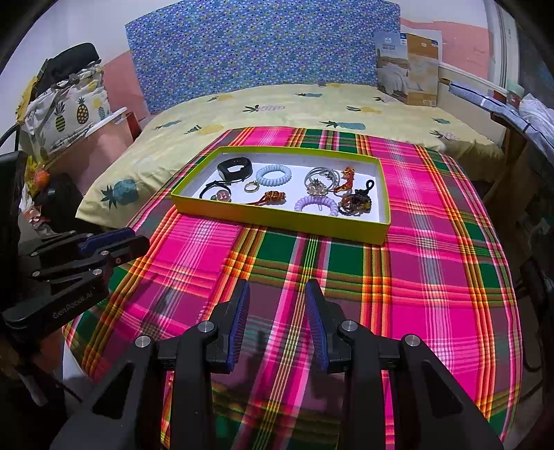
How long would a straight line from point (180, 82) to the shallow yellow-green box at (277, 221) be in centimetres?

147.8 cm

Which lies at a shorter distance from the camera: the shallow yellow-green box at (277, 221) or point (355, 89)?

The shallow yellow-green box at (277, 221)

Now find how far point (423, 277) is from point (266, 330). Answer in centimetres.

17.2 cm

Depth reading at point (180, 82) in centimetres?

108.5 cm

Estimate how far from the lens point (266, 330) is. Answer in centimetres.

17.1 cm

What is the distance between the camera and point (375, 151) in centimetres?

37.2 cm

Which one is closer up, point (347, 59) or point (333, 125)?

Point (333, 125)

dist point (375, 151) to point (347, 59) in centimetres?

132.2 cm

